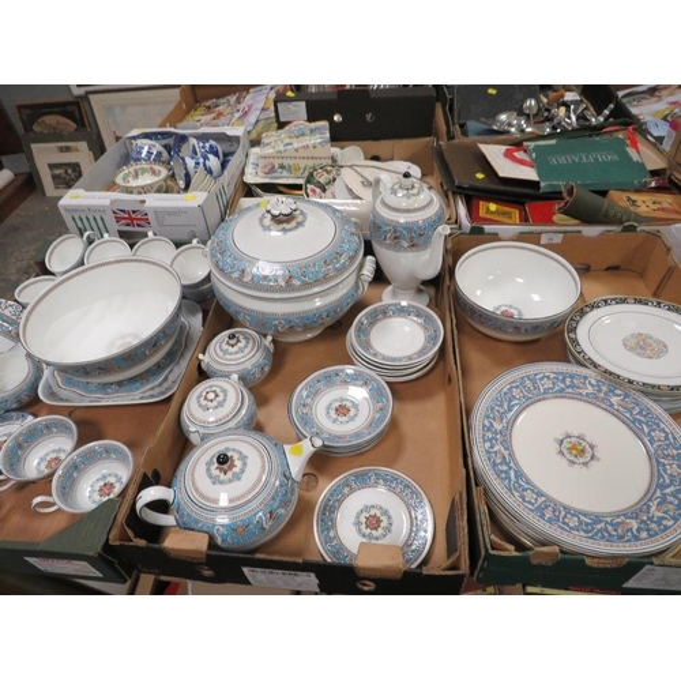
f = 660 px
The box with union jack flag at (155, 206) has a depth from the camera of 1102 mm.
A string stretched from the white serving bowl at (105, 319) to the cardboard box at (294, 544) would measure 470 mm.
For the white serving bowl at (105, 319) versus the cardboard box at (294, 544), the deeper object is the white serving bowl.
Between the spot at (268, 462) and the spot at (609, 304), the greater distance from the camera belongs to the spot at (609, 304).
